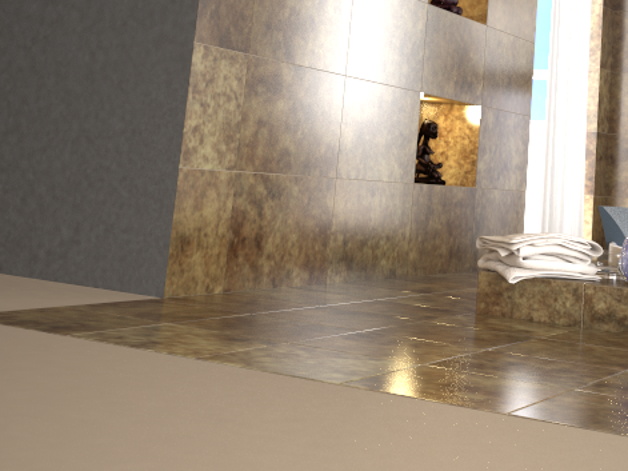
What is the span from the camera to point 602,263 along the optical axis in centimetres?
361

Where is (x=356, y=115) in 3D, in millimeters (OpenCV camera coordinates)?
(149, -421, 4171)

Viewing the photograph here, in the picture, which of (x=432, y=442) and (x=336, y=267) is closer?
(x=432, y=442)

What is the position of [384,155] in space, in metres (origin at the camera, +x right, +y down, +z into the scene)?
(0.26, -0.29, 4.37)

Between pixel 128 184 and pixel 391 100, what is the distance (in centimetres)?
127

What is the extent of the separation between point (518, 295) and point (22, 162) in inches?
61.5

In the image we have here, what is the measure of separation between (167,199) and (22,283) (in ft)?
1.59

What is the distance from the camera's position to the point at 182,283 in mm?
3449

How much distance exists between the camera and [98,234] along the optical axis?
3.52m

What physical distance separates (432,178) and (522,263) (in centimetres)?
142

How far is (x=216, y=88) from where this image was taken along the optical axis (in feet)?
11.4

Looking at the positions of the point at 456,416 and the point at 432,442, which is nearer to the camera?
the point at 432,442

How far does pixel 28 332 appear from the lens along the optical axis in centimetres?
261

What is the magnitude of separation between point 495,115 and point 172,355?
10.0 ft

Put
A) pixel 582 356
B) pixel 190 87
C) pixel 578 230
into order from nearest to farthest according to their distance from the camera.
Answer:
1. pixel 582 356
2. pixel 190 87
3. pixel 578 230

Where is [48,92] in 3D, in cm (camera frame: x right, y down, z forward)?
(-82, -44, 365)

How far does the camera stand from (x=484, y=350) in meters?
2.81

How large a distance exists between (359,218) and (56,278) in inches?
44.8

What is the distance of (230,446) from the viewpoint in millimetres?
1729

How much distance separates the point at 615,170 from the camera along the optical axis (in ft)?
21.5

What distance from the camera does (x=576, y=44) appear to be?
19.4ft

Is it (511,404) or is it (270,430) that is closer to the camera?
(270,430)

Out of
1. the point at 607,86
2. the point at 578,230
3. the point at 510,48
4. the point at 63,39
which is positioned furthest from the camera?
the point at 607,86
